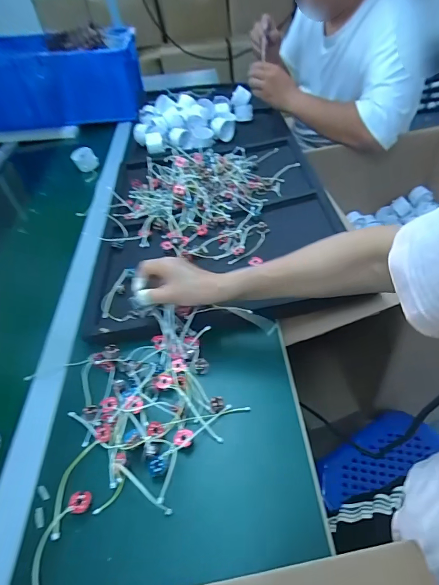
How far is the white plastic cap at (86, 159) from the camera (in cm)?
89.4
